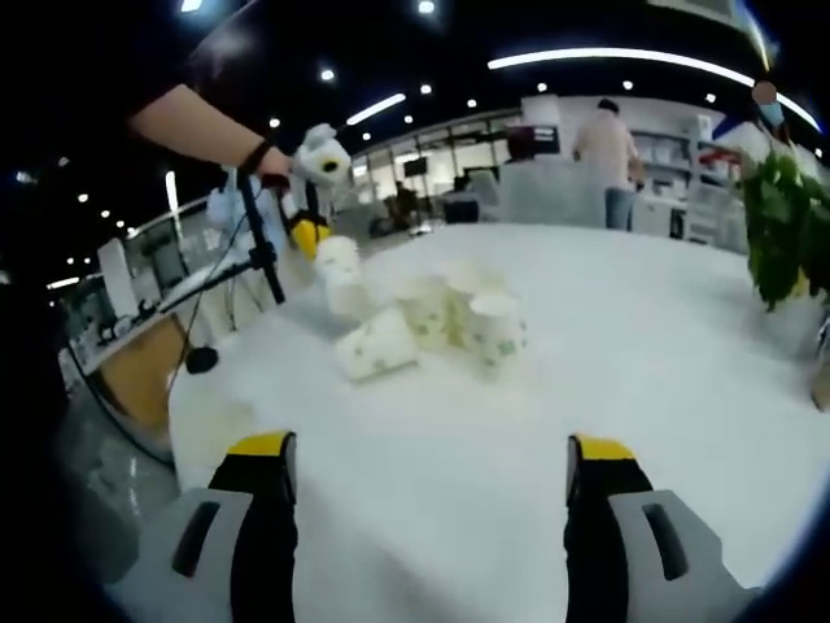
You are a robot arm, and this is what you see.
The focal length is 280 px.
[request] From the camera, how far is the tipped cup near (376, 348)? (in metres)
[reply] 0.30 metres
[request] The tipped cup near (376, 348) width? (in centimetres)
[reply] 9 centimetres
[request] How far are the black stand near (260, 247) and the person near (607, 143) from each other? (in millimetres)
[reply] 2358 millimetres
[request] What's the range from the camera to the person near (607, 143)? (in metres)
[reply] 1.49 metres
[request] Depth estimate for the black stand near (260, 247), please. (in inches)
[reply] 26 inches
